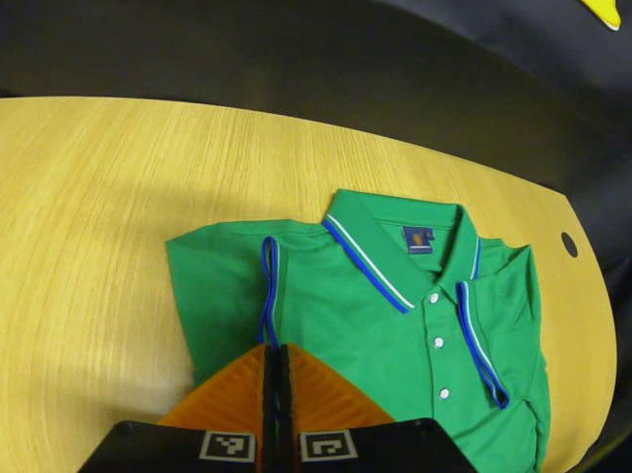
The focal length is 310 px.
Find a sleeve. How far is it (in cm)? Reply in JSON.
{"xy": [219, 284], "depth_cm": 20.0}
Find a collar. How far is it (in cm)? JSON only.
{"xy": [357, 211], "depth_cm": 24.9}
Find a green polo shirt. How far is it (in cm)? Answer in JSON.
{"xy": [379, 287], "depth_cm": 22.0}
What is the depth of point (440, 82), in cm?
24.6
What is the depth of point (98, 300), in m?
0.17
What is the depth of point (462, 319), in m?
0.21
